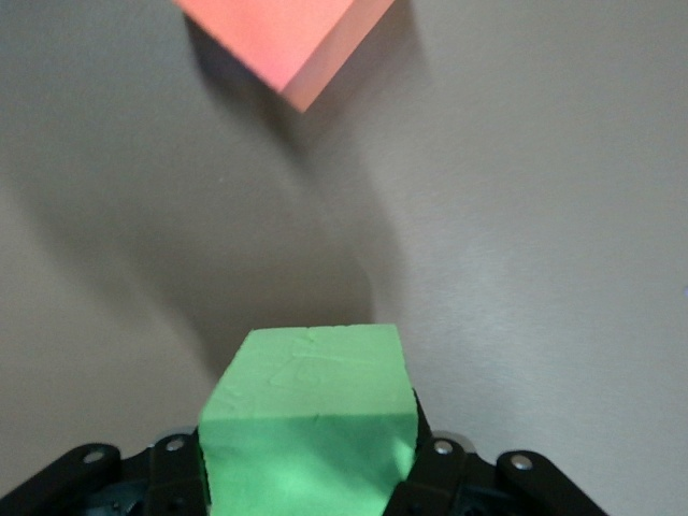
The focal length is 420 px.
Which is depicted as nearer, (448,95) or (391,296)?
(448,95)

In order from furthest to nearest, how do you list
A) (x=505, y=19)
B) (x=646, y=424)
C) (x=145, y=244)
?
(x=646, y=424) → (x=145, y=244) → (x=505, y=19)

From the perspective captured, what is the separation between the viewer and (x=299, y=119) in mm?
165

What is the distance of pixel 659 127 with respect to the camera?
0.166 m

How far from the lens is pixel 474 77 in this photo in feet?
0.530

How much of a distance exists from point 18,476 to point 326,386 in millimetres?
191

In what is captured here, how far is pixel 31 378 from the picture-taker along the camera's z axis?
0.192 metres

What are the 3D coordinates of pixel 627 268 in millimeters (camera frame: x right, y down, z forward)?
(123, 3, 181)

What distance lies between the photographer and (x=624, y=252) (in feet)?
0.587

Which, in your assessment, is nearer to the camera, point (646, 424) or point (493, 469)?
point (493, 469)

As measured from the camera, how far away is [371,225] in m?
0.176

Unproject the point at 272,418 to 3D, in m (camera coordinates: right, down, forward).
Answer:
(-0.020, 0.041, 0.108)

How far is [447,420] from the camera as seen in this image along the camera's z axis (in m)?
0.199

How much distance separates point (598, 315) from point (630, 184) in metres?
0.058

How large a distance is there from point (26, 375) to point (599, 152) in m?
0.271

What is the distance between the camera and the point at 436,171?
170 millimetres

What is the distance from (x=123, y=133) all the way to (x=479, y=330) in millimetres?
172
